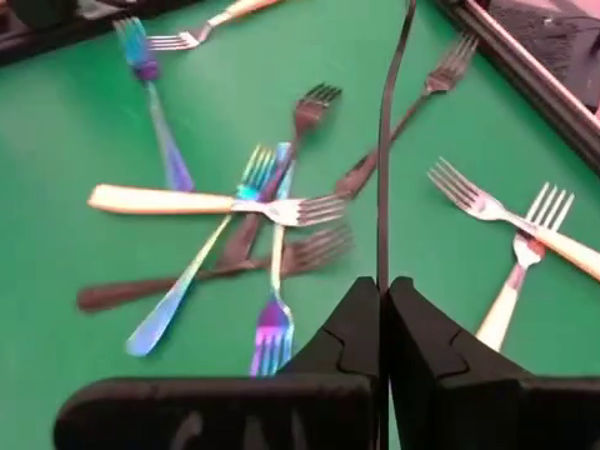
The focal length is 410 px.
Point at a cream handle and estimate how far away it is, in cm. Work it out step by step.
Pixel: (115, 199)
Opposite edges: (91, 196), (229, 209)
Size in pixels = √((229 - 91)² + (209 - 196)²) = 139 px
True size ≈ 11.8 cm
Depth = focal length × true size / size in pixels = 410 × 11.8 / 139 = 34.8 cm
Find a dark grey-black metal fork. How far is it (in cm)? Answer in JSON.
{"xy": [445, 75], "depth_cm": 38.6}
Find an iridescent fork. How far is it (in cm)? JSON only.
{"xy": [145, 336], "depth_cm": 27.9}
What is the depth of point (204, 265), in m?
0.306
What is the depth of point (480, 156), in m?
0.348
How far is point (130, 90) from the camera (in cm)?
39.1
